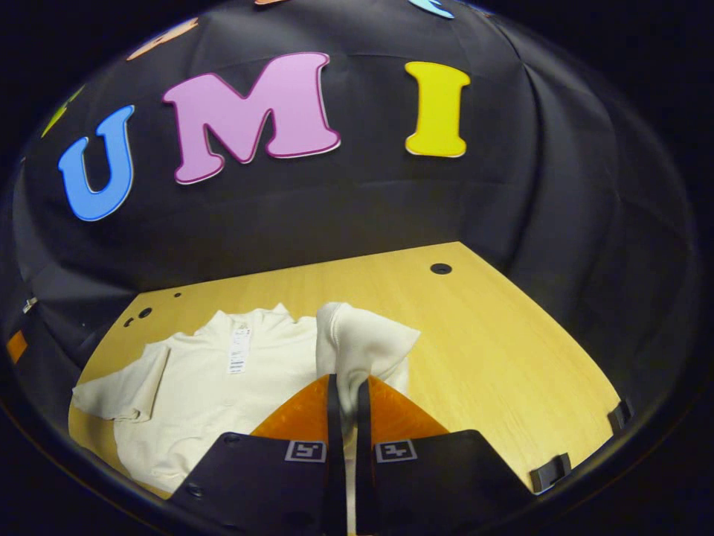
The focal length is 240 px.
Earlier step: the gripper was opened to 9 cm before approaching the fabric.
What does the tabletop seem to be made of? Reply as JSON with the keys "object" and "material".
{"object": "tabletop", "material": "wood or wood-look laminate"}
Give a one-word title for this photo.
Folding
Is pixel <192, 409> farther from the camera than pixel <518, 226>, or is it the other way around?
Pixel <518, 226>
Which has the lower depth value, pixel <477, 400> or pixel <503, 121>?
Pixel <477, 400>
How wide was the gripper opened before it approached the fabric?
9 cm
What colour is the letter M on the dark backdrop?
The letter M is pink with a darker purple-pink edge.
